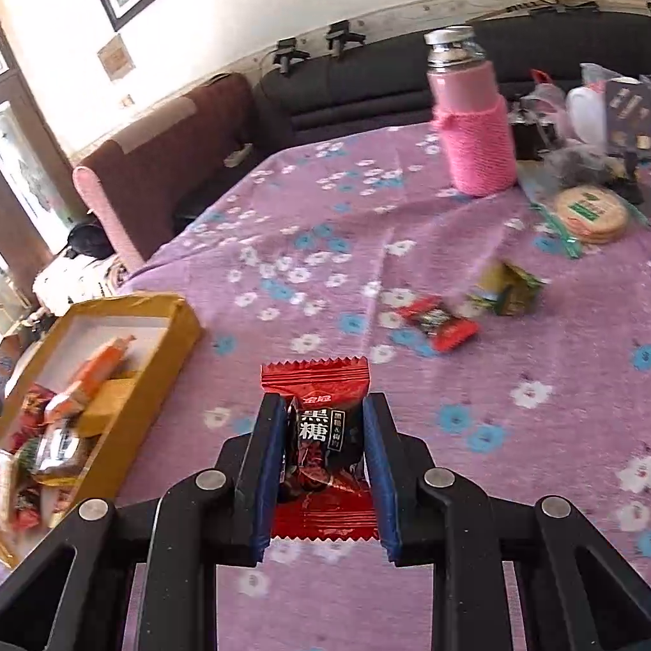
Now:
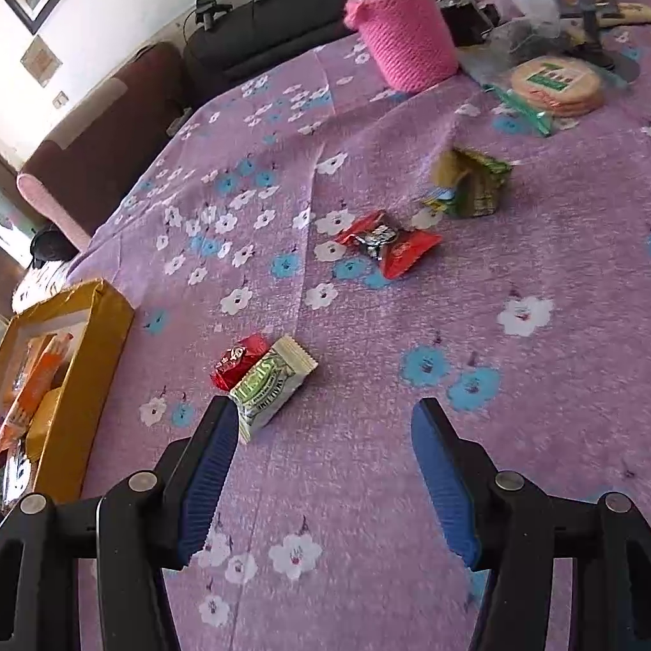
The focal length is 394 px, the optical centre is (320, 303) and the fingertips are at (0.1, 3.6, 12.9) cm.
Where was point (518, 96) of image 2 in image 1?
[558, 220]
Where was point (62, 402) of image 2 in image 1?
[133, 393]
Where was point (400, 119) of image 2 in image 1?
[460, 221]
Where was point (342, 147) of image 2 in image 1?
[410, 234]
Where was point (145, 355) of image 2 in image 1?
[211, 370]
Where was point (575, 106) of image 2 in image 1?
[602, 235]
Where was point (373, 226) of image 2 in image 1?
[429, 308]
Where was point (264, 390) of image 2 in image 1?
[330, 417]
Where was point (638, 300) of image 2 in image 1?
[615, 394]
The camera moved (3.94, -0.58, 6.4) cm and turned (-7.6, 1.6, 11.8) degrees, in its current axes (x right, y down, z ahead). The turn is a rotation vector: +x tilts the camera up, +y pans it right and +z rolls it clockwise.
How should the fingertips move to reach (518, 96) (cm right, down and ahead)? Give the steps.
Match in image 1: (558, 220)
Lens distortion: too large to triangulate
Depth ≈ 23.8 cm
Right of the camera ≈ 14.8 cm
Down from the camera ≈ -15.5 cm
Offset = (right, down, depth) − fingertips = (14.8, -15.5, 23.8) − (0.1, 3.6, 12.9) = (14.7, -19.1, 10.9) cm
Between the fingers? no
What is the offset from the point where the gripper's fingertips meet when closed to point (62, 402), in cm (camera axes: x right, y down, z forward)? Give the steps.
Match in image 1: (133, 393)
Lens distortion: too large to triangulate
Depth ≈ 23.7 cm
Right of the camera ≈ -19.0 cm
Down from the camera ≈ 7.2 cm
Offset = (right, down, depth) − fingertips = (-19.0, 7.2, 23.7) − (0.1, 3.6, 12.9) = (-19.1, 3.6, 10.8) cm
Between the fingers? no
